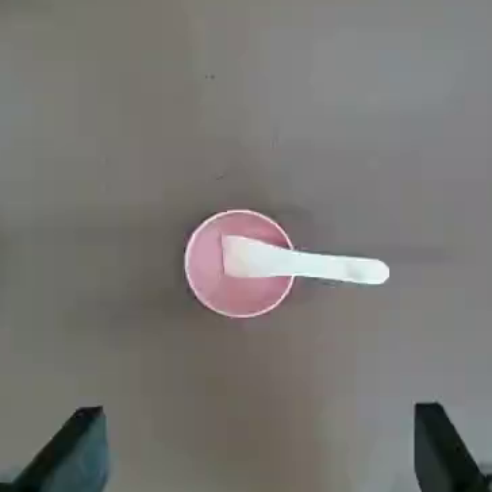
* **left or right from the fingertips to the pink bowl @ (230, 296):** left
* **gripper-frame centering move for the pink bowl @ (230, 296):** left 65 mm; down 77 mm
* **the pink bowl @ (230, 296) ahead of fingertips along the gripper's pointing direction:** 433 mm
